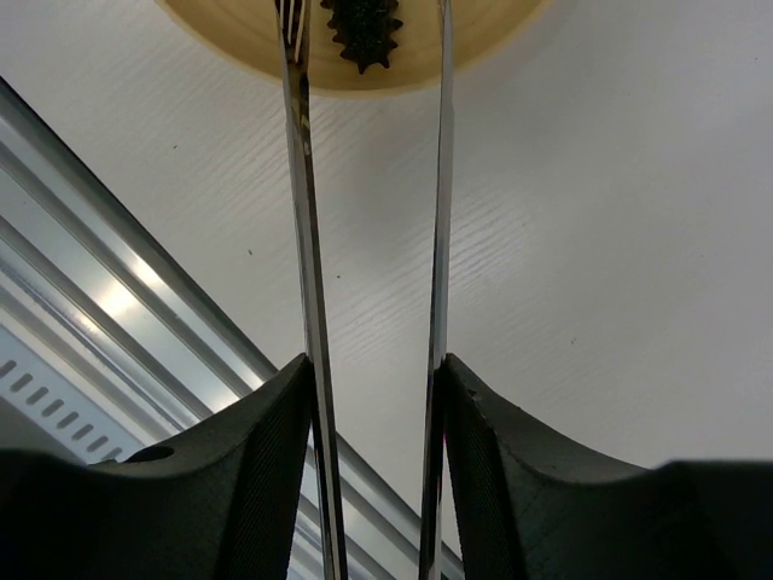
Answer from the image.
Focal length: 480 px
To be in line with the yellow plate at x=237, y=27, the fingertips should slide 5.9 centimeters left.
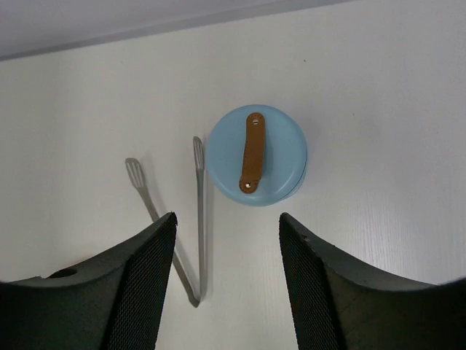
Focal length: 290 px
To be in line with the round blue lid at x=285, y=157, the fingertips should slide 5.8 centimeters right.
